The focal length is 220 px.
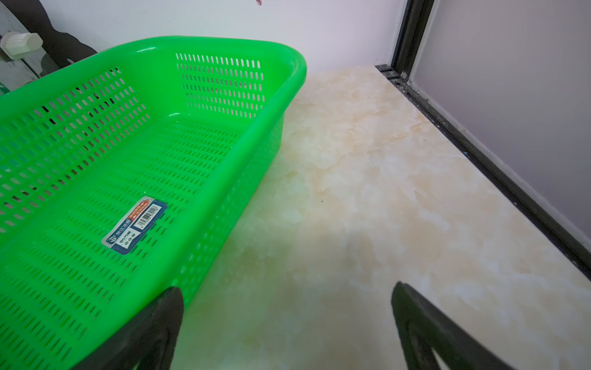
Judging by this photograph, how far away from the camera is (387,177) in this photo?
238 mm

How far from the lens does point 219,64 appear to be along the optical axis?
0.857 ft

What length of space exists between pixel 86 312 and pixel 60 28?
0.403m

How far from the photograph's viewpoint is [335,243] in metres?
0.196

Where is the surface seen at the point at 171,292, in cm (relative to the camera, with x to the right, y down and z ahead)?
(-5.1, 4.1, 8.8)

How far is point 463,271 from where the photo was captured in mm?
179

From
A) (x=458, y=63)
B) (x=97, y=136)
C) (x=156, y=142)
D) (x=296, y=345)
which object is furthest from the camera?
(x=458, y=63)

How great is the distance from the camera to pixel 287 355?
0.150m

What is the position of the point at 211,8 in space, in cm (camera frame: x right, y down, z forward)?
(-13.5, -26.3, 33.1)

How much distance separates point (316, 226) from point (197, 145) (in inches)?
7.48

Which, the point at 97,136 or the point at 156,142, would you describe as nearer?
the point at 97,136

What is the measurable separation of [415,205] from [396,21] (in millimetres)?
354

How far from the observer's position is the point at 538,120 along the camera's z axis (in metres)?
0.251

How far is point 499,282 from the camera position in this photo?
0.567ft

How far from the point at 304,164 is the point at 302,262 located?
0.107 metres

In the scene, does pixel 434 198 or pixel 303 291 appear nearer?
pixel 303 291

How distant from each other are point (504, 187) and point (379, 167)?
0.141 m

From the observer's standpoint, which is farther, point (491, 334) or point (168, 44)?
point (168, 44)

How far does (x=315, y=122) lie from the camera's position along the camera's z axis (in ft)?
0.990

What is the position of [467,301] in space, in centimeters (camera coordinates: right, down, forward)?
(12.4, 7.9, 16.6)

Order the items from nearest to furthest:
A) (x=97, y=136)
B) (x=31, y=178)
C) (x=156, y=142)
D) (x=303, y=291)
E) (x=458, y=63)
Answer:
(x=303, y=291)
(x=31, y=178)
(x=97, y=136)
(x=156, y=142)
(x=458, y=63)

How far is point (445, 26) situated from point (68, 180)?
550mm

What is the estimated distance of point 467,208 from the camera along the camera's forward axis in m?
0.213
